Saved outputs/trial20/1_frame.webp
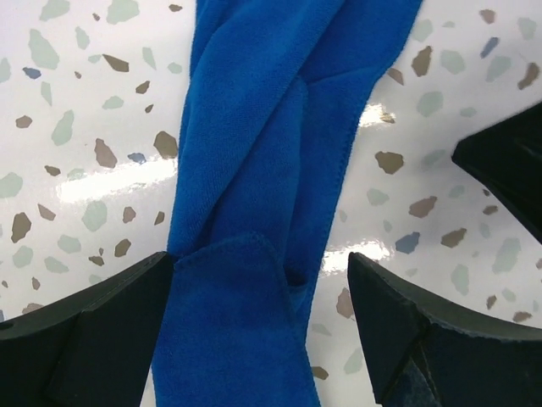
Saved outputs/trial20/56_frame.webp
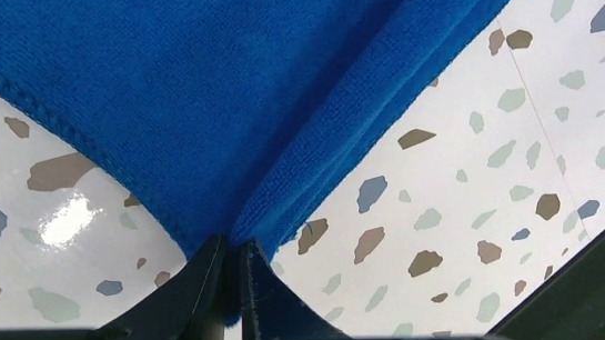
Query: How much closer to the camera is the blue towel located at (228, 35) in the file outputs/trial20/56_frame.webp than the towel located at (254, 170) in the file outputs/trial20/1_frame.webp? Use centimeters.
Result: 4.5 centimeters
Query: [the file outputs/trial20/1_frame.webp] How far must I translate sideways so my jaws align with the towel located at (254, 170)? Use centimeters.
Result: Left by 0.4 centimeters
